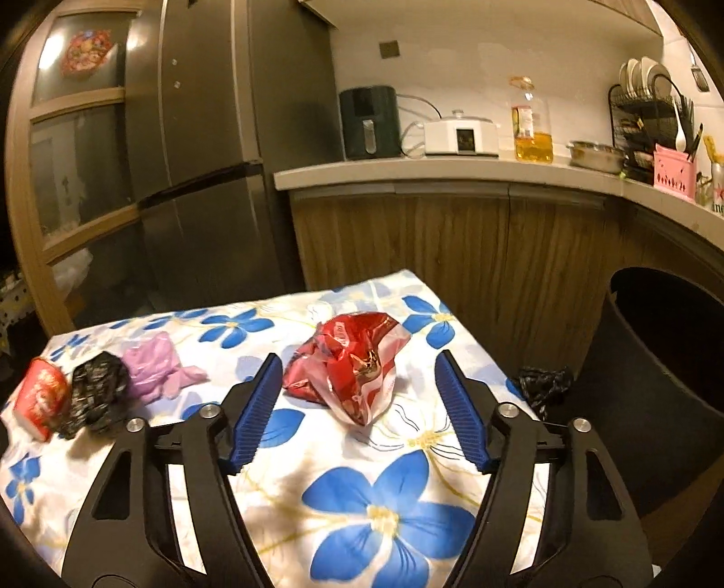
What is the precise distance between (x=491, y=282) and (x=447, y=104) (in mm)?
803

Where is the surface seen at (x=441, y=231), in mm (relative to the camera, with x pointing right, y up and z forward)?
(214, 145, 683)

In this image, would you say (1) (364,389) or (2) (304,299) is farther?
(2) (304,299)

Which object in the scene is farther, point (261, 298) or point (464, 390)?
point (261, 298)

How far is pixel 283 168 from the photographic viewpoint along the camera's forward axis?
775 mm

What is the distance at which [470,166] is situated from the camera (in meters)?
0.57

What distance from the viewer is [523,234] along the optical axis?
0.61 m

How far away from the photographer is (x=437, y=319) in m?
0.30

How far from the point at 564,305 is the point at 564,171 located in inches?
15.20

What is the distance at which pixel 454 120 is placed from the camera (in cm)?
72.4

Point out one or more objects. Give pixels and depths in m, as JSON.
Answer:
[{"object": "red wrapper", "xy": [358, 367], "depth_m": 0.158}, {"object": "air fryer", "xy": [369, 122], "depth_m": 0.846}, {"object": "white cooker", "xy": [462, 136], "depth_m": 0.733}]

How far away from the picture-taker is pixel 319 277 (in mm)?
872

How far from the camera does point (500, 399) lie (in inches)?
7.25

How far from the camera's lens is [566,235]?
56.2cm

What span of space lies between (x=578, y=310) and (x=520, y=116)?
683 millimetres

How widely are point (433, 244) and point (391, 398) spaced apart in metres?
0.57

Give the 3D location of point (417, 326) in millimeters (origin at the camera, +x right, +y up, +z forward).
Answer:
(63, -41, 290)

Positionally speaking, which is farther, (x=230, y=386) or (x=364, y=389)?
(x=230, y=386)
